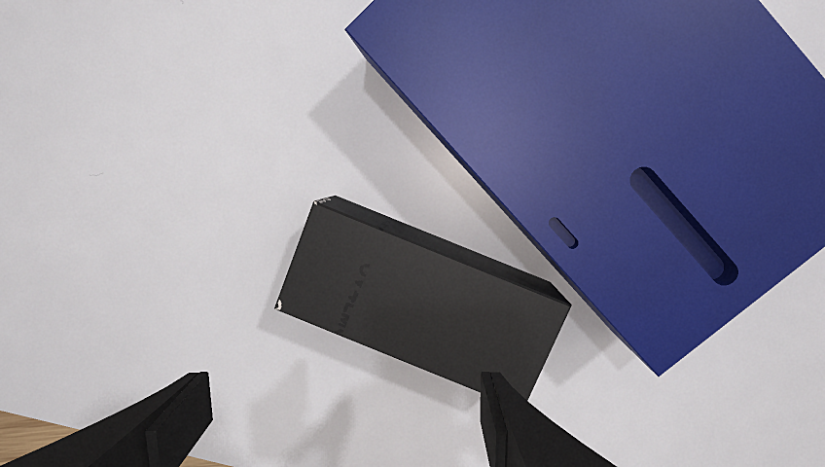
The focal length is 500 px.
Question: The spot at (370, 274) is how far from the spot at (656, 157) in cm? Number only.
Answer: 10.8

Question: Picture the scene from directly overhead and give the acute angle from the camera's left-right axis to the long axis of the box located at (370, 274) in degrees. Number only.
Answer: 22

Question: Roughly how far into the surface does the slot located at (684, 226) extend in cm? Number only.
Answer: 0.9

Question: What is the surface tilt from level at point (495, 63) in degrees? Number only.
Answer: 0

